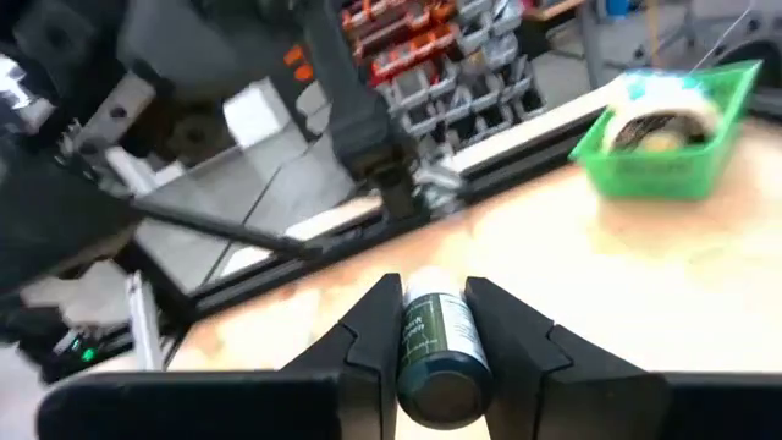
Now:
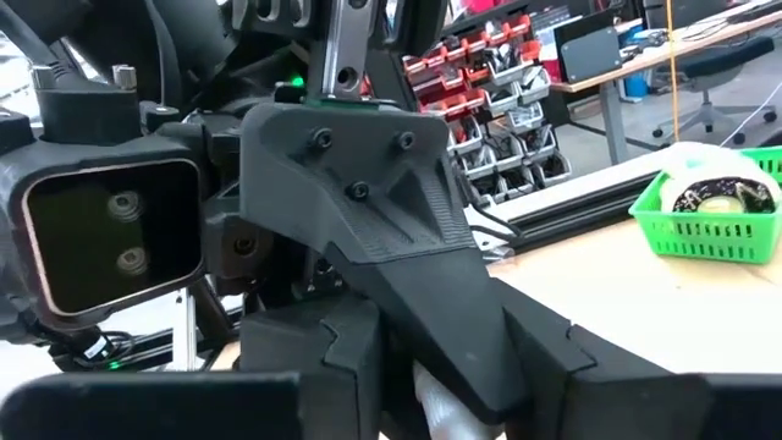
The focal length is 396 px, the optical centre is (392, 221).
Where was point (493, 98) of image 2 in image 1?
[464, 32]
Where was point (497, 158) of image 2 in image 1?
[473, 97]
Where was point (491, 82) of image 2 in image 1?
[460, 15]
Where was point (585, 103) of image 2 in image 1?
[565, 28]
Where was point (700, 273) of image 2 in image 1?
[642, 213]
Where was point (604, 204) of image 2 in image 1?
[557, 145]
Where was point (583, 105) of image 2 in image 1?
[563, 30]
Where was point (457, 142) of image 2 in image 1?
[430, 85]
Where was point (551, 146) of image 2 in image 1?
[527, 79]
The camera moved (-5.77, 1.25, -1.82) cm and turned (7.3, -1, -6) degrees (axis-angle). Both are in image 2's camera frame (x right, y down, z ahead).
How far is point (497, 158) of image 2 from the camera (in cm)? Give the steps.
Same point in image 1: (473, 97)
Lens distortion: small
Corrected for the turn = (473, 97) rotated by (-7.3, 1, 6) degrees = (487, 159)
Disparity in x = 487 - 497 = -10 px
Pixels from centre = 487 - 392 = 95 px
Depth = (focal length * move right - pixels from centre * move ahead) / disparity = (396 * (-5.77) - 95 * (-1.82)) / (-10) = (-2284.92 - (-172.9)) / (-10) = -2112.02 / (-10) = 211.2 cm
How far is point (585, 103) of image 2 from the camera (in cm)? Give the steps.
Same point in image 1: (565, 28)
Lens distortion: small
Corrected for the turn = (565, 28) rotated by (-7.3, 1, 6) degrees = (581, 104)
Disparity in x = 581 - 585 = -4 px, too small to triangulate
Depth by eye ≈ 356.7 cm
